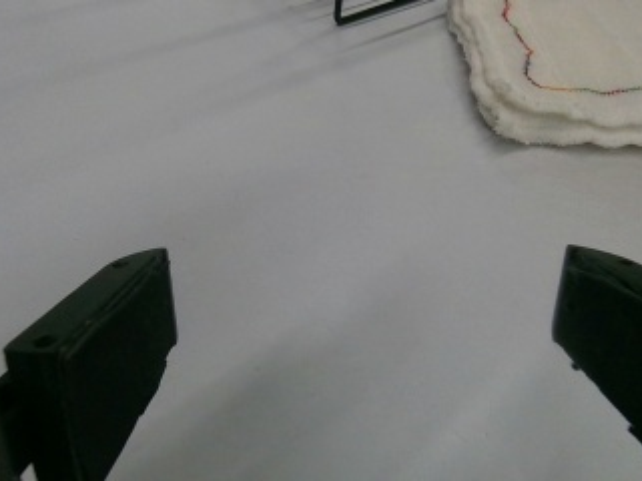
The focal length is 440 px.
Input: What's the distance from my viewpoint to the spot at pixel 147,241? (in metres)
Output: 0.159
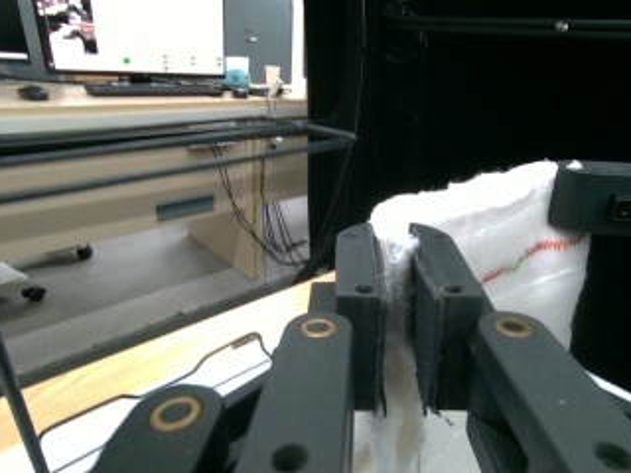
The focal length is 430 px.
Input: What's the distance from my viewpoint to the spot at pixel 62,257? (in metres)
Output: 1.934
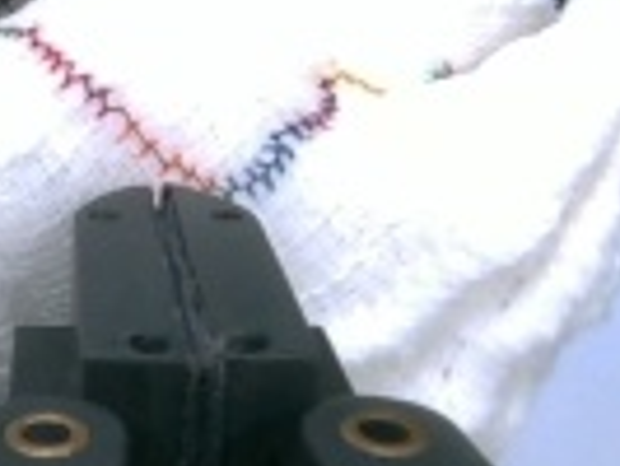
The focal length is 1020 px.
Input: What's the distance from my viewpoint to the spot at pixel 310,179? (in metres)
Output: 0.128
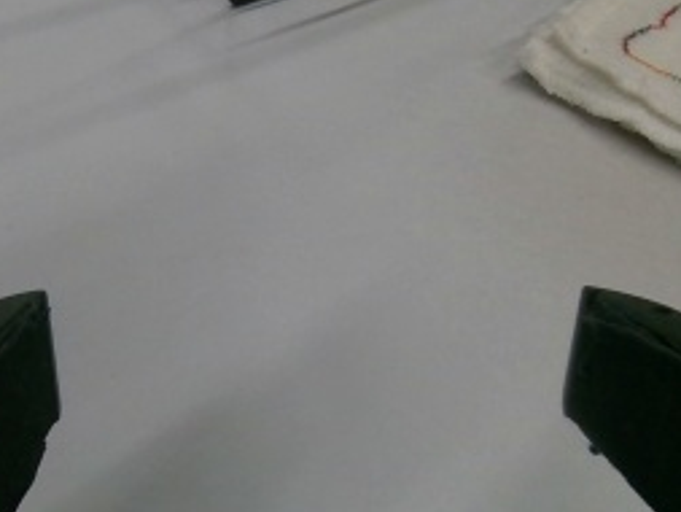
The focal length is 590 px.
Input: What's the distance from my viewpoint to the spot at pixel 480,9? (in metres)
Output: 0.294
